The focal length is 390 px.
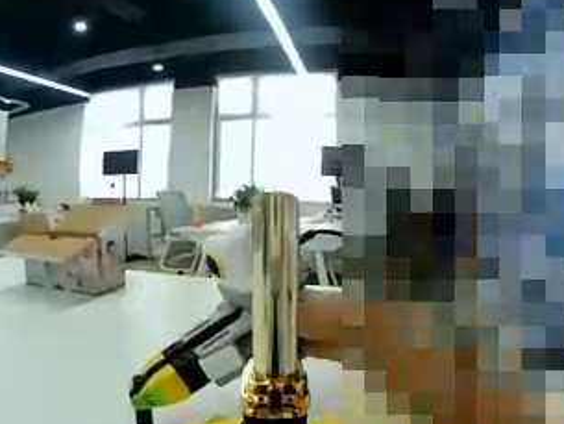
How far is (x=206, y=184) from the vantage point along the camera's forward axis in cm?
504.7

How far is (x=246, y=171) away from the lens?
4.939 m

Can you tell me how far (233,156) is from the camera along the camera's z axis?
4.990 metres

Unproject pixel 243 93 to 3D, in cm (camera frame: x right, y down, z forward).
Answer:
(-50.8, -157.2, 500.3)

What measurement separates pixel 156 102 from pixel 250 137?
62.06 inches

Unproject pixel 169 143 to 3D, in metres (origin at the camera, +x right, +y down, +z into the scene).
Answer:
(-1.552, -0.955, 5.189)

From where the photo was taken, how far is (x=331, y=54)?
4.304 meters

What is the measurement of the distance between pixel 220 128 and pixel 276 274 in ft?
16.917

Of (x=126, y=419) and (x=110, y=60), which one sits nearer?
(x=126, y=419)

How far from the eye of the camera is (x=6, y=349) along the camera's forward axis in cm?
43.0

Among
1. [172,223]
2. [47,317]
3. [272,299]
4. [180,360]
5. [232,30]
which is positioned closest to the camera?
[272,299]

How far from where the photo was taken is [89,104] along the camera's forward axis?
5.511 meters

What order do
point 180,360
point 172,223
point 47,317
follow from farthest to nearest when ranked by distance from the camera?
point 172,223 > point 47,317 > point 180,360

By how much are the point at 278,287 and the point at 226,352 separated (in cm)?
22.3

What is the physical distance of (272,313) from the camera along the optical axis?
3.34 inches

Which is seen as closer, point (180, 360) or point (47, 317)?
point (180, 360)

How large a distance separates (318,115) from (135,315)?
433.8 centimetres

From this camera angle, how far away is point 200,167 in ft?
16.643

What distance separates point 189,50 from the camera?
4.285 meters

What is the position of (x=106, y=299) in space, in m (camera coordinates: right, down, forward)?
(-0.368, 0.179, 0.746)

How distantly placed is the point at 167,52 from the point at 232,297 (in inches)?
184.70

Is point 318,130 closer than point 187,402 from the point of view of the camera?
No

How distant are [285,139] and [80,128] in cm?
325.4
